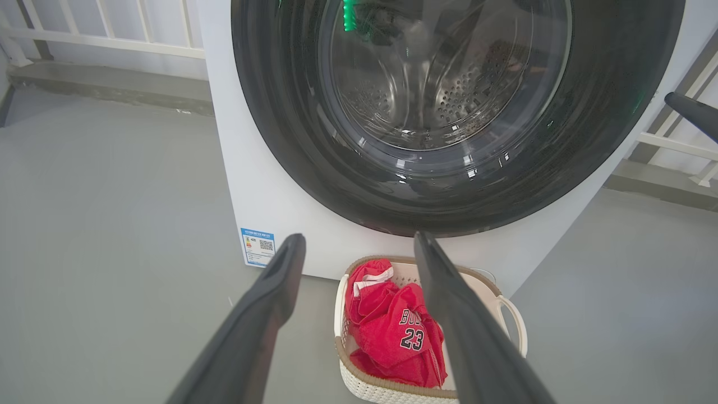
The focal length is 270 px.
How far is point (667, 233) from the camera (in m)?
1.052
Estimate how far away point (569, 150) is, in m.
0.353
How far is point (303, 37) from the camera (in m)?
0.338
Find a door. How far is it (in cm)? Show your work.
Location: (280, 111)
Edges: (252, 118), (639, 118)
Span in the image = 639 - 252 = 387 px
Real span ≈ 49.6 cm
Distance from the camera = focal length · real span / span in the image = 270 · 49.6 / 387 = 34.6 cm
